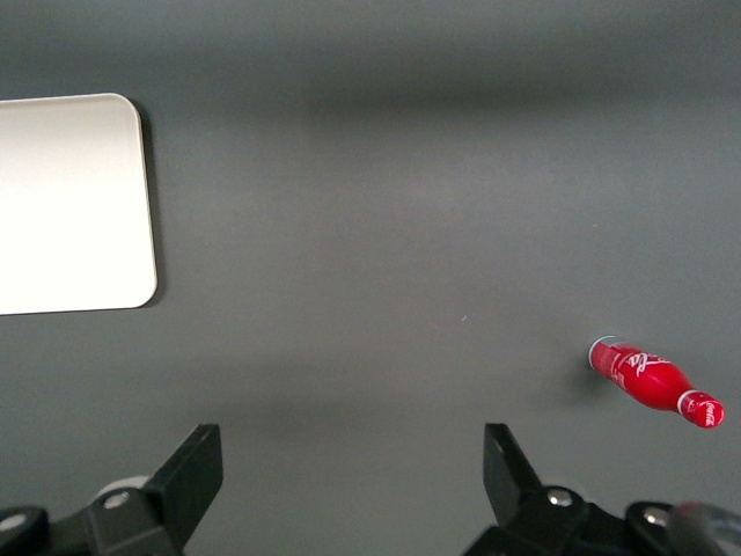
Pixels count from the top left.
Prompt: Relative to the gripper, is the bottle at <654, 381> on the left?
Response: no

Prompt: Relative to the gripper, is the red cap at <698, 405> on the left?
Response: no

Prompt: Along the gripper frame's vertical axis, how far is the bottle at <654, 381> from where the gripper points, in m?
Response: 0.081 meters down

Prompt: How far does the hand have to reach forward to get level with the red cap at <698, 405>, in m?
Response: 0.213 meters

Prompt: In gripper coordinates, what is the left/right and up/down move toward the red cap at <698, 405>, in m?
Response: 0.283 meters to the right / 0.082 meters down

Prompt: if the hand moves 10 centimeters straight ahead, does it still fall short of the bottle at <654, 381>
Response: yes

